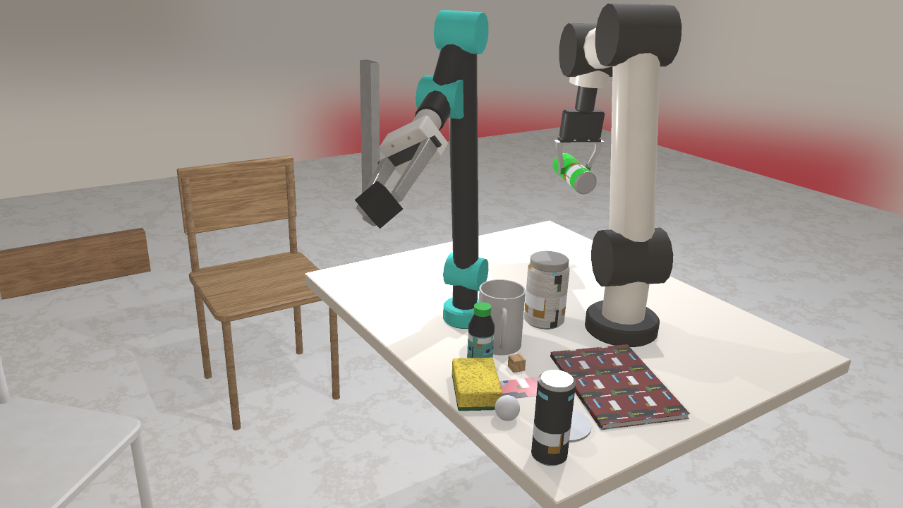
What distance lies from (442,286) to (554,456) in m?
0.624

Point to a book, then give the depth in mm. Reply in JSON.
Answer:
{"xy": [619, 387], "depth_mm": 1209}

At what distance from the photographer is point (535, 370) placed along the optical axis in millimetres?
1272

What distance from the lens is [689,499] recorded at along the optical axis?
7.433 ft

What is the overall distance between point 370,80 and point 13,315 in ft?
7.082

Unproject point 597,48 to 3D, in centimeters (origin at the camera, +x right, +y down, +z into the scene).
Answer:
(27.0, -38.2, 132.5)

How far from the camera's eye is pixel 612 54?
4.130 feet

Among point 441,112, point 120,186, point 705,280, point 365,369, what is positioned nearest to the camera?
point 441,112

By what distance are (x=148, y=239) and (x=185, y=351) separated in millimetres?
1376

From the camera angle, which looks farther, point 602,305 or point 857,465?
point 857,465

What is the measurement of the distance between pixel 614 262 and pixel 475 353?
11.98 inches

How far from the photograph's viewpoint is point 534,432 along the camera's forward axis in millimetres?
1030

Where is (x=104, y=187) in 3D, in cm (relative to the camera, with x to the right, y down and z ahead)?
(-242.0, -46.4, 497.4)

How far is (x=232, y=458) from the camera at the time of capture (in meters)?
2.378

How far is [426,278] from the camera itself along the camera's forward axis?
1.617 m

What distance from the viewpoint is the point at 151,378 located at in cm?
280.3

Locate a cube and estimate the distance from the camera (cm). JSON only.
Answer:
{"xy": [516, 363], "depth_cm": 125.4}

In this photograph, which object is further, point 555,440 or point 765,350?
point 765,350

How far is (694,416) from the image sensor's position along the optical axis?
3.795 ft
